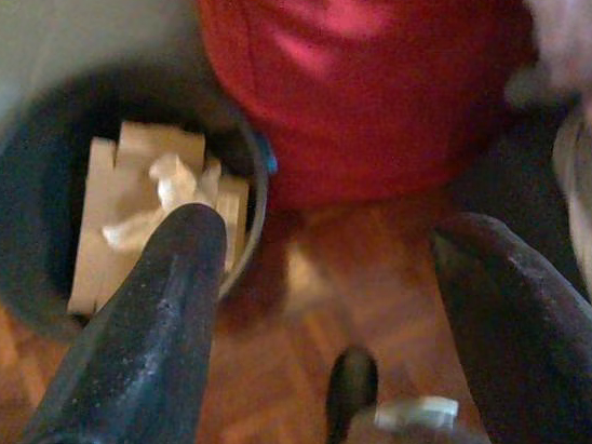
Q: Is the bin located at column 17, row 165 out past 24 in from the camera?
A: nope
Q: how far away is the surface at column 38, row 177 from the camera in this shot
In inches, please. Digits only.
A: 19.9
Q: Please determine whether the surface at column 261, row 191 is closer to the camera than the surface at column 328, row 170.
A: yep
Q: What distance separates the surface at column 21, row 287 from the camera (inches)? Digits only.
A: 18.1
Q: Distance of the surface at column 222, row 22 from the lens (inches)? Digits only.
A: 12.9
